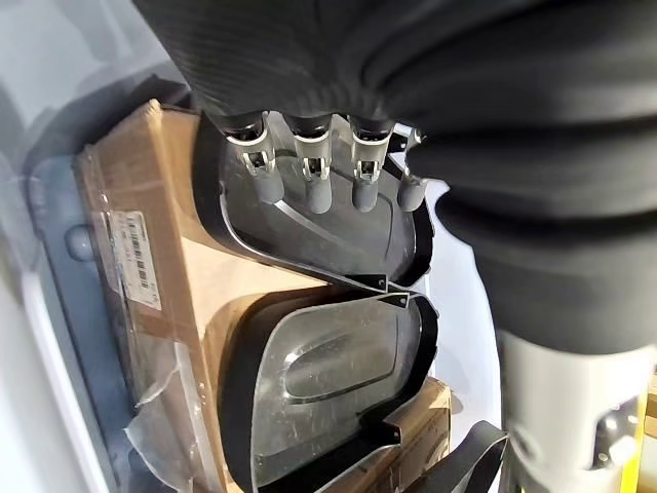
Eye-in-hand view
* **viewer distance to the spot at pixel (268, 385):** 22.5 cm
* **the spot at pixel (314, 378) depth:** 25.9 cm
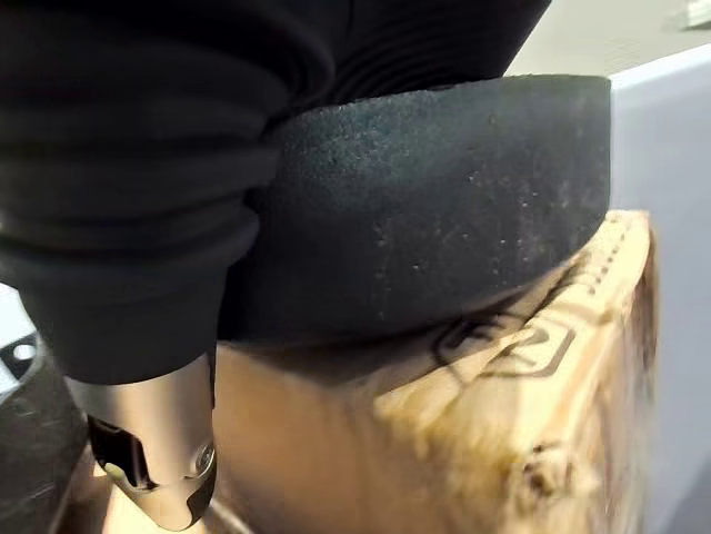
* **viewer distance to the spot at pixel (79, 481):** 11.5 cm
* **the spot at pixel (169, 313) depth:** 6.1 cm
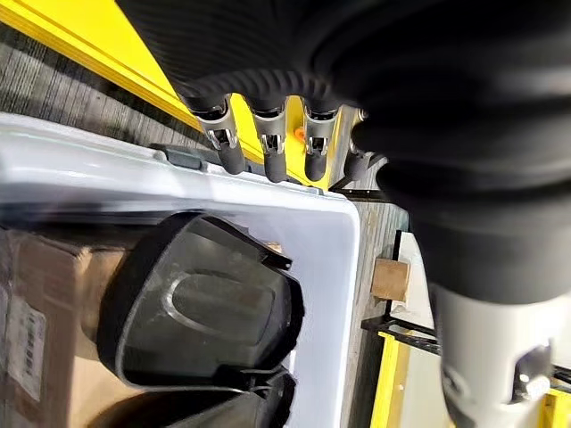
* **viewer distance to the spot at pixel (284, 91):** 8.1 cm
* **the spot at pixel (458, 340) depth:** 7.2 cm
